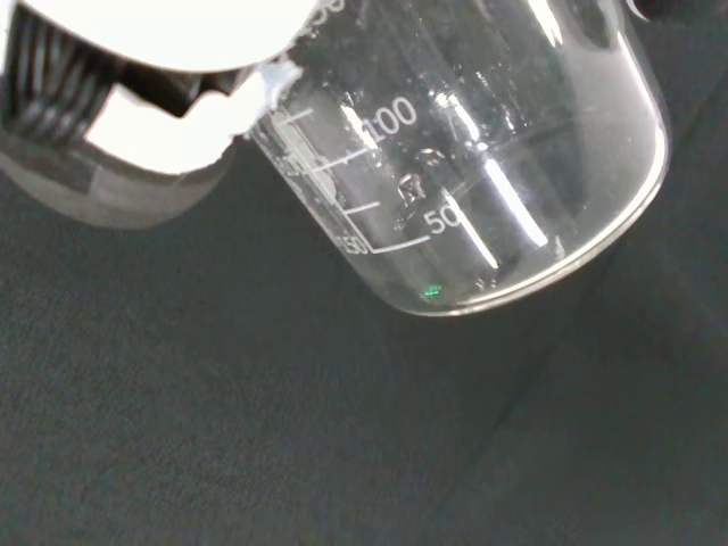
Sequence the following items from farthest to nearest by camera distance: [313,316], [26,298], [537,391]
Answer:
[537,391]
[313,316]
[26,298]

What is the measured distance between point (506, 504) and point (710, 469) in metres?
0.159

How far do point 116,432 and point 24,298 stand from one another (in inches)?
2.52

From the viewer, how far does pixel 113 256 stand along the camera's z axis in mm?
262

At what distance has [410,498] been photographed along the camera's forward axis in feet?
1.136

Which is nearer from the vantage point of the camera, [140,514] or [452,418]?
[140,514]

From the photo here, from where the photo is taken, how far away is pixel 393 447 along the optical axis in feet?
1.102

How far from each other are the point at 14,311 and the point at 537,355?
9.63 inches

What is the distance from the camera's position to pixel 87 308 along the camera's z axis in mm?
262

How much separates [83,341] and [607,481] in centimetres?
30.0

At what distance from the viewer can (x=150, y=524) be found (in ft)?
0.951

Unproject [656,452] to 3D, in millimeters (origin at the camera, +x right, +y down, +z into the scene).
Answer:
(173, 107, 419)

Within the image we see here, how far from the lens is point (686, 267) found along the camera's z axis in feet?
1.300

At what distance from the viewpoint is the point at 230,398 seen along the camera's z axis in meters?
0.294

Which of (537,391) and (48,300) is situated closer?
(48,300)

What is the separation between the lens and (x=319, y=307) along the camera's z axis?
30.3 cm

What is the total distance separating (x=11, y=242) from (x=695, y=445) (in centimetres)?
39.5

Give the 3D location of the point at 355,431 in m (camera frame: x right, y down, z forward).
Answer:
(-0.006, 0.074, 0.325)

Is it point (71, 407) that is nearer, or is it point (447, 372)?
point (71, 407)

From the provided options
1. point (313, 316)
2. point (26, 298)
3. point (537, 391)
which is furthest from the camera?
point (537, 391)

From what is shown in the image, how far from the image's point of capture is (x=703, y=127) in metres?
0.380

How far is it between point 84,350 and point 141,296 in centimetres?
2.9

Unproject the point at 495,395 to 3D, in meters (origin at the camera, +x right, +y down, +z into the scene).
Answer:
(0.066, 0.062, 0.357)
